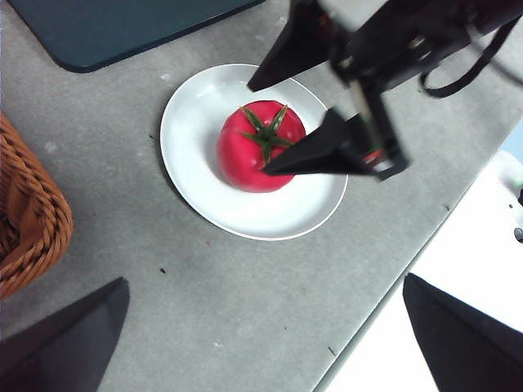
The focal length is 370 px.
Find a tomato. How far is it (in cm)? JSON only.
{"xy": [262, 128], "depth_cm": 31.2}
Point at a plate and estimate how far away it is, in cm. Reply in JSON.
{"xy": [288, 212], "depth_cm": 35.5}
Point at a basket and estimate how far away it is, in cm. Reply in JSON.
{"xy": [35, 211], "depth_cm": 23.3}
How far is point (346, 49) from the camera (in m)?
0.230
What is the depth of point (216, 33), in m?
0.412
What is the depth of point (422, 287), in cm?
10.8
